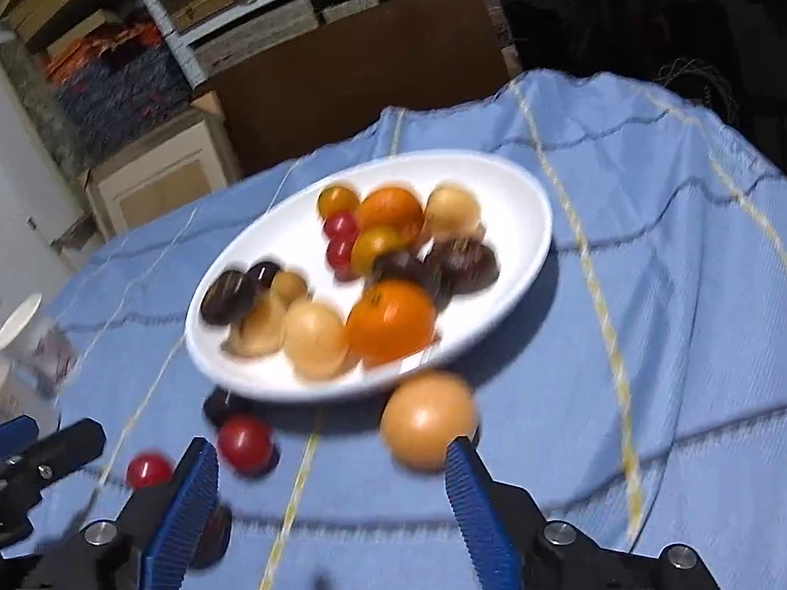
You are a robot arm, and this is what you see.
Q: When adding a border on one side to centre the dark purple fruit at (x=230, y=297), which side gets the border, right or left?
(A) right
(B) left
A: B
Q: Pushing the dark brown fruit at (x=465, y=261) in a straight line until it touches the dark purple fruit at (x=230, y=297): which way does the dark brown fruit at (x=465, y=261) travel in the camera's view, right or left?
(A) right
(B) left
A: B
